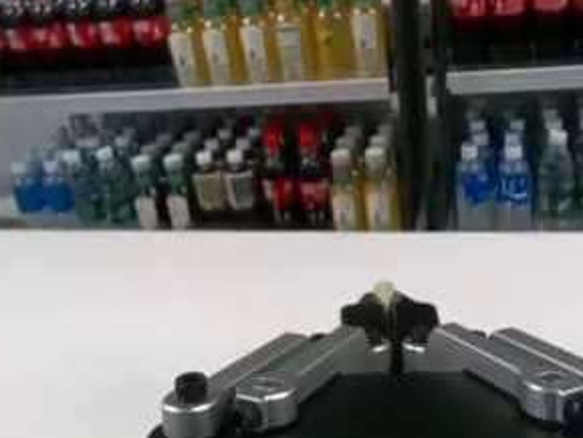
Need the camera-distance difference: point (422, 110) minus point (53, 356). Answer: 2.2 feet
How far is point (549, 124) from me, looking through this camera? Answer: 4.0 feet
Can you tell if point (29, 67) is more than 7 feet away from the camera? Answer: no
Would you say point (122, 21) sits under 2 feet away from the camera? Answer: no
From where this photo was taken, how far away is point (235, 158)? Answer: 4.5 feet
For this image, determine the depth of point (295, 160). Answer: 4.4 feet
